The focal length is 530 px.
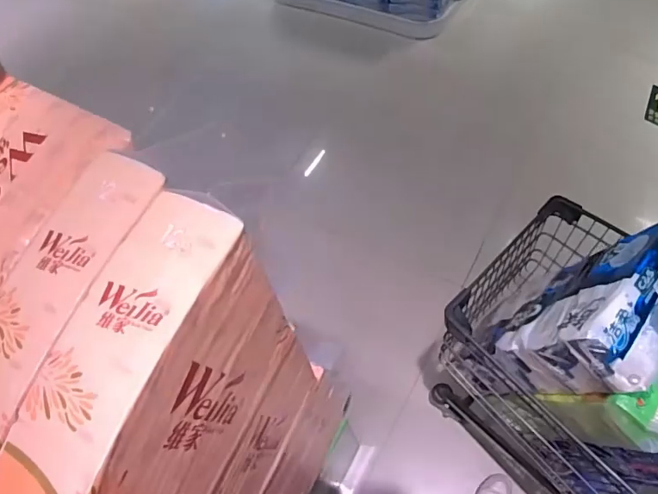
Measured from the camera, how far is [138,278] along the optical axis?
1.257 feet

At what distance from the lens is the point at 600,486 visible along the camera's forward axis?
2.539 ft

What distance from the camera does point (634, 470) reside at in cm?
65.2

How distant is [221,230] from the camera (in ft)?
1.305

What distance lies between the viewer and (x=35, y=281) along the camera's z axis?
0.395 meters

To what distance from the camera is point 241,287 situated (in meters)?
0.433

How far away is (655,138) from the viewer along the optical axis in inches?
74.88

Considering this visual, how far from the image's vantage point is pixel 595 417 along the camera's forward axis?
617mm

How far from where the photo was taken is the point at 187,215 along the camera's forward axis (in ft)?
1.332

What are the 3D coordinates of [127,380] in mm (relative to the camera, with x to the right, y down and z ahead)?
(-144, 91, 346)
